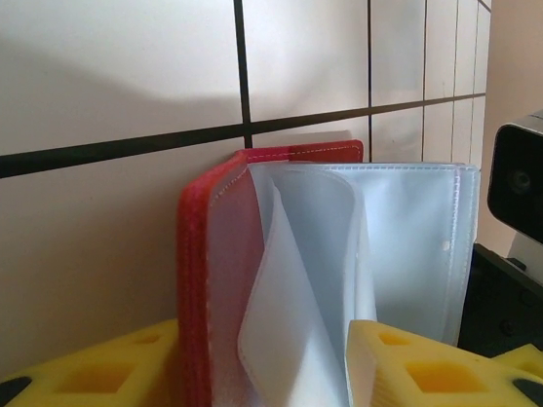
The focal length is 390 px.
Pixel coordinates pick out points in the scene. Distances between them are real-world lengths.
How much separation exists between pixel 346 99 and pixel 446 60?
0.20 metres

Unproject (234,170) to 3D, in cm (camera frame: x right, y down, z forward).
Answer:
(-1.0, -0.9, 10.2)

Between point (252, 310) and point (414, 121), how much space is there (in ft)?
0.69

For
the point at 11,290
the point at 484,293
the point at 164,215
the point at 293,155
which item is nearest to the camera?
the point at 11,290

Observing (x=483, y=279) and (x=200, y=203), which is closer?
(x=200, y=203)

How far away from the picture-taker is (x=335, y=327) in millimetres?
110

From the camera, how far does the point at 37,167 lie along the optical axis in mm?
72

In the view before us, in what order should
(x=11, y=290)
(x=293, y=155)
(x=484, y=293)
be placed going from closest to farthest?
(x=11, y=290)
(x=293, y=155)
(x=484, y=293)

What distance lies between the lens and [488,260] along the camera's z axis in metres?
0.16

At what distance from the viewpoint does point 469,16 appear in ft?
1.24

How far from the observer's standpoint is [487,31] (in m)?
0.47

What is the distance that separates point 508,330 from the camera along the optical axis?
155mm

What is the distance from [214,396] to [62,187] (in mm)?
54

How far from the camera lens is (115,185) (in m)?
0.09

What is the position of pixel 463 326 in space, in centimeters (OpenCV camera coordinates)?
(8.5, 5.5, 17.2)

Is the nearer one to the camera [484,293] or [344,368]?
[344,368]

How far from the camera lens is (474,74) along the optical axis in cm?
42.6

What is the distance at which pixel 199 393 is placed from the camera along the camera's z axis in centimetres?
7.9

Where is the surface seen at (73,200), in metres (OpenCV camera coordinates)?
(-0.041, -0.001, 0.079)

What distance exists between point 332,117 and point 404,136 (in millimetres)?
101

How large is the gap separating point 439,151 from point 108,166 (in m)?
0.30

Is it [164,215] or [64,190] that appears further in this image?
[164,215]
